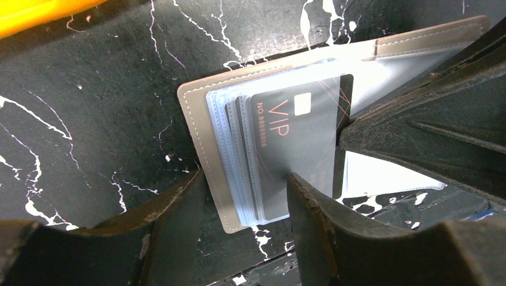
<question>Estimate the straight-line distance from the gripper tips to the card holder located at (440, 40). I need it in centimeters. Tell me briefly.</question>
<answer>Estimated at 13 cm.</answer>
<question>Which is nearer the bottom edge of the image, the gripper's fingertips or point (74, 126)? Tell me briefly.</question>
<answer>The gripper's fingertips are nearer the bottom of the image than point (74, 126).</answer>
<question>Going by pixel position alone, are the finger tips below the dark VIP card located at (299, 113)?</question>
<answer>Yes.</answer>
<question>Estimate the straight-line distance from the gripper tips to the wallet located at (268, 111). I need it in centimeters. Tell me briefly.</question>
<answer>Estimated at 4 cm.</answer>
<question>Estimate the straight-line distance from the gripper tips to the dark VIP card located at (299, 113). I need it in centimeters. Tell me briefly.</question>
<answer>Estimated at 5 cm.</answer>
